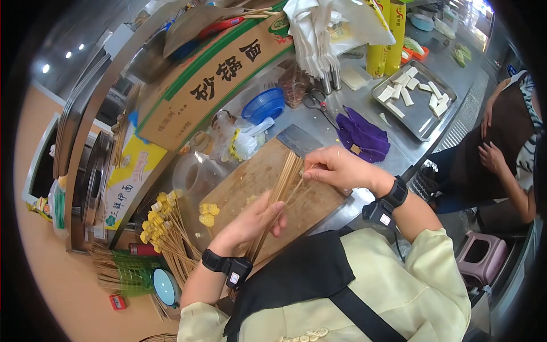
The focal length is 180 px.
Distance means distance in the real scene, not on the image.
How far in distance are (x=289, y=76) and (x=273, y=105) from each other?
0.455ft

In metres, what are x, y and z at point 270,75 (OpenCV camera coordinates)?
(-0.042, -0.392, 0.609)

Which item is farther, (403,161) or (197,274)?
(403,161)

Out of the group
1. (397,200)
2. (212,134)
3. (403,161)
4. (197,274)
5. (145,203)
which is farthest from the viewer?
(145,203)

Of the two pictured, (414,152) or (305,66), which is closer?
(305,66)

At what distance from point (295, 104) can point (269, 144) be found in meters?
0.201

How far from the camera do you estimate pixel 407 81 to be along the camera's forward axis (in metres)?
0.536

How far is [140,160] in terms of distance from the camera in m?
0.382

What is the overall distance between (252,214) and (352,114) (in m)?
0.510

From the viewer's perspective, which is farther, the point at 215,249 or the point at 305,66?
the point at 305,66

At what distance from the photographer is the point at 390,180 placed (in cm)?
24.5

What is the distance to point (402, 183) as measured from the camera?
24.1 centimetres

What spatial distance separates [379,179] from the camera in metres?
0.244

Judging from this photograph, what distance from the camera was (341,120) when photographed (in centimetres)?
58.7

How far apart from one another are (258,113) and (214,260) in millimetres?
483

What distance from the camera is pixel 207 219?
1.944 ft

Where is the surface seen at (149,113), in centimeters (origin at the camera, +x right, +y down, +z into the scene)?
(-28.6, -13.5, 28.5)

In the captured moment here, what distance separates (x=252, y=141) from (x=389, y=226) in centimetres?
51.9

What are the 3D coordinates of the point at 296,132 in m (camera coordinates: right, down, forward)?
(0.057, -0.152, 0.612)

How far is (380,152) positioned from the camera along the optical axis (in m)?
0.494

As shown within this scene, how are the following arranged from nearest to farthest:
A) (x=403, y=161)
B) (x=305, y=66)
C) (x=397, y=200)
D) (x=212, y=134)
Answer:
(x=397, y=200) → (x=305, y=66) → (x=403, y=161) → (x=212, y=134)

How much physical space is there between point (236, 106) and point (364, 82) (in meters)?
0.553

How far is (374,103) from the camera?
1.869 feet
